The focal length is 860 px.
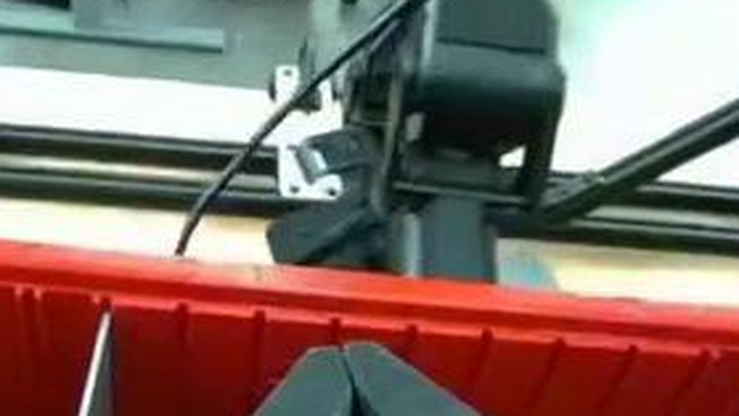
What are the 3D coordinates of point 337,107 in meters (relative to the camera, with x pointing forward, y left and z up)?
(0.760, 0.030, 0.088)

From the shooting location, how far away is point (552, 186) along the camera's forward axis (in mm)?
723

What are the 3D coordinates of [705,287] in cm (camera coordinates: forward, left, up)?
(70.0, -26.0, -6.3)

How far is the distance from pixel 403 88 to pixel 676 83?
2.259m

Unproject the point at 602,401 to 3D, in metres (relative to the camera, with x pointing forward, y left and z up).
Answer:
(0.360, -0.094, -0.079)

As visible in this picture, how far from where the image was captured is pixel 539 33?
1.375 feet

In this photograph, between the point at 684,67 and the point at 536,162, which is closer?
the point at 536,162

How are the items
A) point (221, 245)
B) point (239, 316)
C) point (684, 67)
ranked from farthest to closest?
point (684, 67) > point (221, 245) > point (239, 316)

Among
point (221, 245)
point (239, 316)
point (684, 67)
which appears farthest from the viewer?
point (684, 67)

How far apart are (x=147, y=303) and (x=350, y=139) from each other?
1.207ft

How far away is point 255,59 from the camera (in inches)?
88.04

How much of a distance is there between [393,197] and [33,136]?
371 millimetres

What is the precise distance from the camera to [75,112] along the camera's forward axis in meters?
0.711

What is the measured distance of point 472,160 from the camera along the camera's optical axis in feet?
1.441

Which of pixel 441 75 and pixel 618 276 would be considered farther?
pixel 618 276

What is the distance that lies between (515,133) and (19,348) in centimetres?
24.9

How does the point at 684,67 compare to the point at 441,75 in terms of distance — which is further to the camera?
the point at 684,67

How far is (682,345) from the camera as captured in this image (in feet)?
1.149

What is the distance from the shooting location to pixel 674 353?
1.144 ft

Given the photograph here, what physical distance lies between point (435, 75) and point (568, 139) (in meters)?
1.854

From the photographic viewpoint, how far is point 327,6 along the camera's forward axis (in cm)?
250.6

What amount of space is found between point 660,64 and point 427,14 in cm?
230.7

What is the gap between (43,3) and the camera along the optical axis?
2254 mm
